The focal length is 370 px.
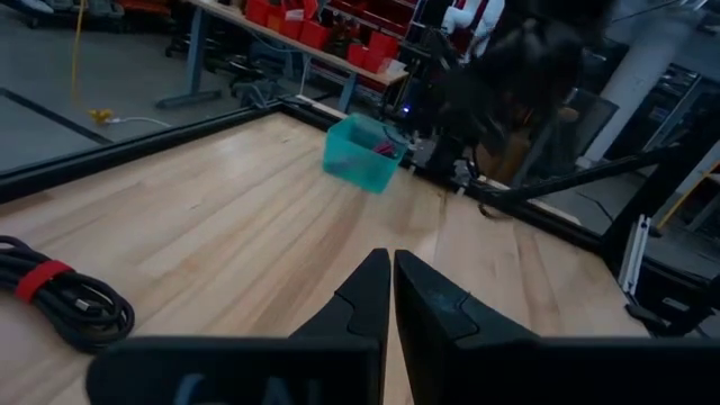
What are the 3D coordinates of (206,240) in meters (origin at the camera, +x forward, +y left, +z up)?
(0.374, 0.161, -0.036)

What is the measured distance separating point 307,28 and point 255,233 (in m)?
2.11

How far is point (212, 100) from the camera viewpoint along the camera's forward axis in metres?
3.03

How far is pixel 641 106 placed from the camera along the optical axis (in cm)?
382.0

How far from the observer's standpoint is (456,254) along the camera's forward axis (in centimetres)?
52.8

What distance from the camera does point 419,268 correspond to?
90 millimetres

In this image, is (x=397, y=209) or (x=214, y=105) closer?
(x=397, y=209)

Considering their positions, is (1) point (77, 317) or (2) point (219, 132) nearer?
(1) point (77, 317)

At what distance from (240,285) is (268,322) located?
0.161 feet

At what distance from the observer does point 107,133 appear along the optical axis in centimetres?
204.5

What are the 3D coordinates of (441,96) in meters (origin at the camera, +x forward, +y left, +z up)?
(0.483, -0.105, 0.146)

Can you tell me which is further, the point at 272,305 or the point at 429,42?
the point at 429,42

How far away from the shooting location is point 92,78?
257.9 centimetres

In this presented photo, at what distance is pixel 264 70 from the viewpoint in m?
3.41

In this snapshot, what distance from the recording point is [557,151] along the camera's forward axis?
233.0 cm

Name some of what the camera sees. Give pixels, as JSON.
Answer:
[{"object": "red tie", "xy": [43, 278]}]

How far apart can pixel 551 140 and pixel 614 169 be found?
176.9cm

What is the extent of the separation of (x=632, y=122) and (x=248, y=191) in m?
4.67
